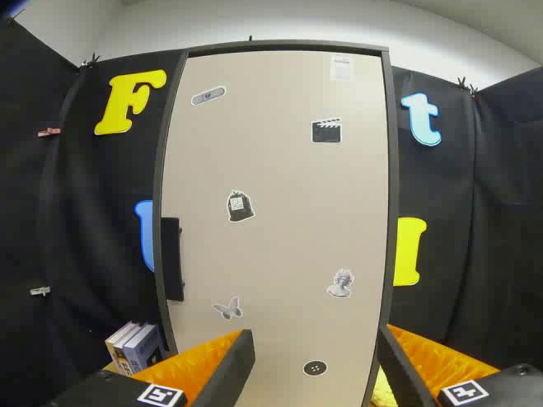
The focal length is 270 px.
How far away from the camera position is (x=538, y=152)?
0.582 metres

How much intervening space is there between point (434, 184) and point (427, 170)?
74 mm

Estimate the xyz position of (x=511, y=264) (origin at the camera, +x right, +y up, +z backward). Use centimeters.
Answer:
(86.9, -24.9, -67.8)

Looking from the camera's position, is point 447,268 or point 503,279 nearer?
point 503,279

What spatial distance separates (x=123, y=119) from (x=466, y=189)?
146.5 centimetres

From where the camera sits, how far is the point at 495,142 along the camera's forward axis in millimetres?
823

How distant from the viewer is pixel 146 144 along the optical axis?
0.900 metres

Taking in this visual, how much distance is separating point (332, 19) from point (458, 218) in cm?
127.3

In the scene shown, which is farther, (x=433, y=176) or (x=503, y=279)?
(x=433, y=176)

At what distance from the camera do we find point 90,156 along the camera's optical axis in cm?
87.5

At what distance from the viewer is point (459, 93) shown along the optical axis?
0.964 metres

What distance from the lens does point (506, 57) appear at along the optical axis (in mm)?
964

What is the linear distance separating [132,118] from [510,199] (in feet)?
4.917

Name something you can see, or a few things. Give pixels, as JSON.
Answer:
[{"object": "dark handle", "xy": [170, 257]}, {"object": "tall shoe cabinet", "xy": [277, 231]}]

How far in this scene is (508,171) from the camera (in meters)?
0.744

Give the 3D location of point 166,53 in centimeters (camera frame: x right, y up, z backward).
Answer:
(-48.1, 73.2, -93.2)

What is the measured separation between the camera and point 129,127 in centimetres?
90.5
